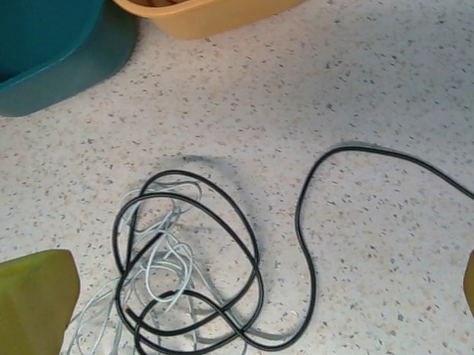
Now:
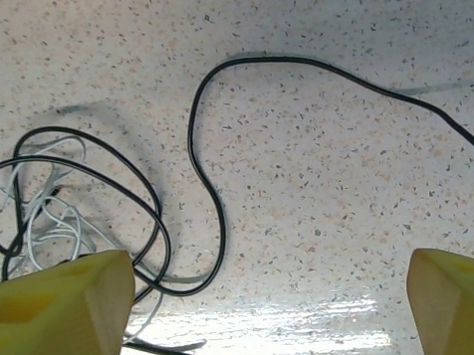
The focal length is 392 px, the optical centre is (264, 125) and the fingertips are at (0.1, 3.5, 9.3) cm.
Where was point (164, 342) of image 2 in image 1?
out of view
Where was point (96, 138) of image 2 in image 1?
[217, 187]
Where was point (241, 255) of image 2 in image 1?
[324, 323]
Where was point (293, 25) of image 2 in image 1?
[403, 126]
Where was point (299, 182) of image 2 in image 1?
[389, 266]
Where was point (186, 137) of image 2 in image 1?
[295, 204]
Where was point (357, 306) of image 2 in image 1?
out of view
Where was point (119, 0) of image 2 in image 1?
[257, 77]
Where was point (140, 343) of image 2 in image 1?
out of view
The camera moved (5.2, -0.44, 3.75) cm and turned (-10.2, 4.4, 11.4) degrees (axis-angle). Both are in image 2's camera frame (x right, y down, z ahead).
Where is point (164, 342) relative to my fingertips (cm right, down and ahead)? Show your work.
In image 1: out of view, so can't triangulate
Depth by eye ≈ 23.4 cm
Right of the camera ≈ -6.0 cm
Down from the camera ≈ 13.2 cm
Offset = (right, down, depth) - fingertips = (-6.0, 13.2, 23.4) - (0.1, 3.5, 9.3) = (-6.1, 9.7, 14.1) cm
Between the fingers? no
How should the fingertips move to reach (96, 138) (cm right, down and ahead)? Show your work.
In image 1: (217, 187)
Lens distortion: small
Corrected for the turn = (217, 187) rotated by (10.2, -4.4, -11.4) degrees = (193, 128)
Parallax in x = 193 - 96 = 97 px
Pixels from centre = 193 - 264 = -71 px
Depth = (focal length · move right - pixels from centre · move ahead) / parallax = (392 · 5.2 - (-71) · 3.75) / 97 = (2038.4 - (-266.25)) / 97 = 2304.65 / 97 = 23.8 cm
Right of the camera = (x - centre x) · depth / focal length = (96 - 264) · 23.8 / 392 = -10.2 cm
Down from the camera = (y - centre y) · depth / focal length = (138 - 125) · 23.8 / 392 = 0.8 cm
Offset = (right, down, depth) - fingertips = (-10.2, 0.8, 23.8) - (0.1, 3.5, 9.3) = (-10.3, -2.7, 14.5) cm
Between the fingers? no
